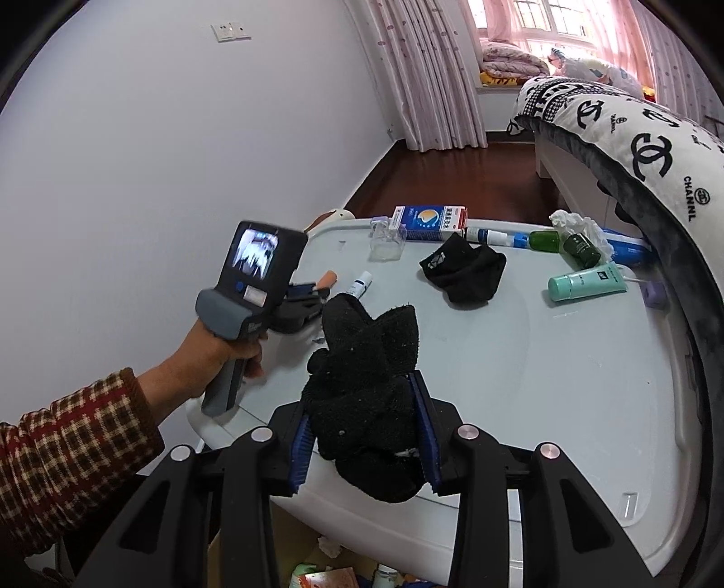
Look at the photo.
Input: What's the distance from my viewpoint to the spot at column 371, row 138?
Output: About 1435 mm from the camera.
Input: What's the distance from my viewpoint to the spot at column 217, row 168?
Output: About 600 mm from the camera.
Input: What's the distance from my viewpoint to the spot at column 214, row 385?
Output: About 253 mm from the camera.
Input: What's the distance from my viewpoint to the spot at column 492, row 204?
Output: About 1136 mm from the camera.
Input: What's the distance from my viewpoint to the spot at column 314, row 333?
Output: About 355 mm from the camera.
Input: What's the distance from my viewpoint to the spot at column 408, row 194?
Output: About 1393 mm from the camera.
